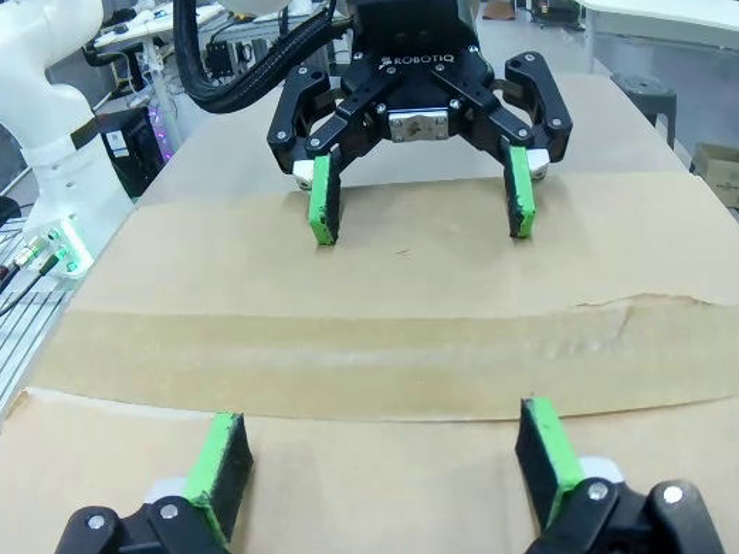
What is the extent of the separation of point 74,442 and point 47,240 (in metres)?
0.598

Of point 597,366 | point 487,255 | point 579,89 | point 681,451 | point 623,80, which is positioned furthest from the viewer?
point 623,80

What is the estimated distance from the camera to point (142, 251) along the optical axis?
0.252 meters

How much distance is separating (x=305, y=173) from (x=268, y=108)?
498mm

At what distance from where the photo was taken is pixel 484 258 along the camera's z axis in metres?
0.221

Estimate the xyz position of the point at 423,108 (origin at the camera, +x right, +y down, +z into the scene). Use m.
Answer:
(0.027, -0.084, 0.243)

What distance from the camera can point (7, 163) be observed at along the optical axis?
9.150 ft

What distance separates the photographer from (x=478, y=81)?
0.239m

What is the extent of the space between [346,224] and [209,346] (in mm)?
100

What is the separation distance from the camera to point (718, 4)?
51.23 inches

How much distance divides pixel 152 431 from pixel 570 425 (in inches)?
5.13

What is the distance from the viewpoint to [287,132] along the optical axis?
24.2cm

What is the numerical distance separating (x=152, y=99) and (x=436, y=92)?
2.327m

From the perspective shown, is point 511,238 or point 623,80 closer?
point 511,238

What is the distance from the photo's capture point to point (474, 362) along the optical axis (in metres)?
0.179

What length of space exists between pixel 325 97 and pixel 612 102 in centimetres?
50.7

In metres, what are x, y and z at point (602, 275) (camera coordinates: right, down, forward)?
(0.098, -0.001, 0.200)

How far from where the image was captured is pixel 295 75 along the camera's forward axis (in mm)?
257

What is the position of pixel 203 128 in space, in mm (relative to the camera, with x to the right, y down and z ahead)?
(-228, -205, 660)

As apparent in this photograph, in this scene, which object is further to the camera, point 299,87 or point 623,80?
point 623,80

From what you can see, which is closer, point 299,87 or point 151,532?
point 151,532

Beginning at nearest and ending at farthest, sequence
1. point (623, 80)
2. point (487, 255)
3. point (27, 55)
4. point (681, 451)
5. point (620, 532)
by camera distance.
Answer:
1. point (620, 532)
2. point (681, 451)
3. point (487, 255)
4. point (27, 55)
5. point (623, 80)

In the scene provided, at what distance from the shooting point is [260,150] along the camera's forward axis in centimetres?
57.5
